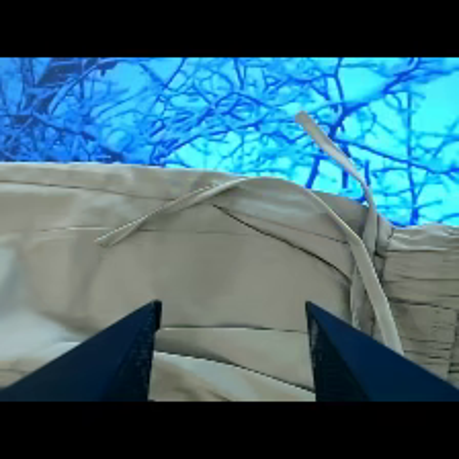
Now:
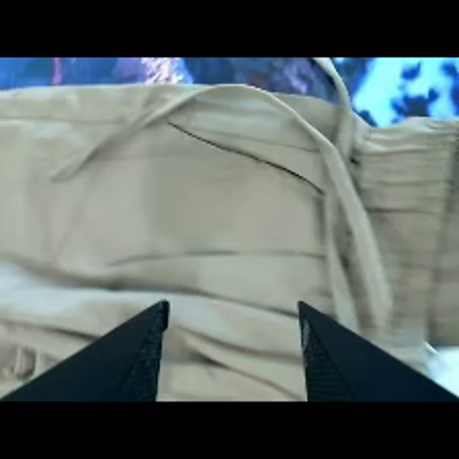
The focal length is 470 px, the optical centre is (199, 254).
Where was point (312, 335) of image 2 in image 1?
on the gripper
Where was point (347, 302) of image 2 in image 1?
hidden
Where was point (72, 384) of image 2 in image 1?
on the gripper
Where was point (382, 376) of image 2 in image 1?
on the gripper
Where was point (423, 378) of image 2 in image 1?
on the gripper
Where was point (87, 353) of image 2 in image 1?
on the gripper
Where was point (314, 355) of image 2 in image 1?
on the gripper
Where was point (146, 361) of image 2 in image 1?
on the gripper
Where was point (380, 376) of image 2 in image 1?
on the gripper
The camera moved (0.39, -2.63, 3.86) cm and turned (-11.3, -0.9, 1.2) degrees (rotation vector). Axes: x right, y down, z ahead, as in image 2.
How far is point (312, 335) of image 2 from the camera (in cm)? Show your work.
Same point in image 1: it moves with the camera, so can't triangulate
Estimated depth ≈ 15.3 cm
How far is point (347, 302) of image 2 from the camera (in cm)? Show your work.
Same point in image 1: hidden, so can't triangulate
Estimated depth ≈ 32.3 cm
